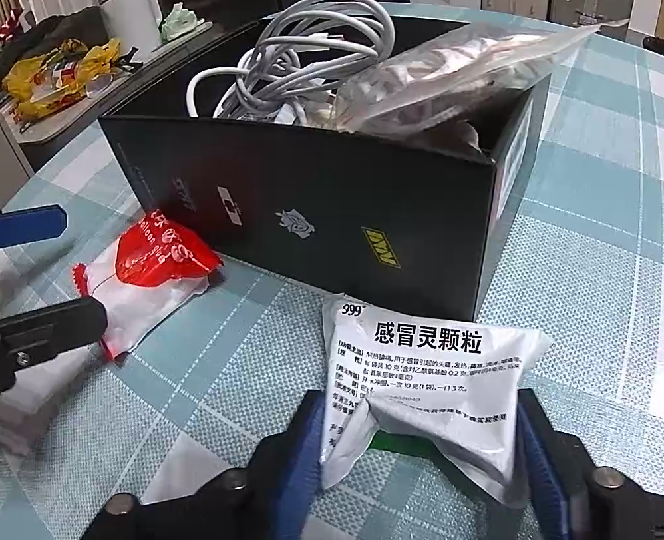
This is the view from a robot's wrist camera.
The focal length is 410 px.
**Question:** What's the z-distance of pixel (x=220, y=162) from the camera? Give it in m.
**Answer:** 0.136m

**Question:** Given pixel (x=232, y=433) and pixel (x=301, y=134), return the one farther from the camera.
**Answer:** pixel (x=232, y=433)

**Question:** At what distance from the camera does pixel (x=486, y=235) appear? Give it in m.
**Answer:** 0.100m

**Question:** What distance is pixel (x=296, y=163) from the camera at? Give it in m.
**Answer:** 0.117m

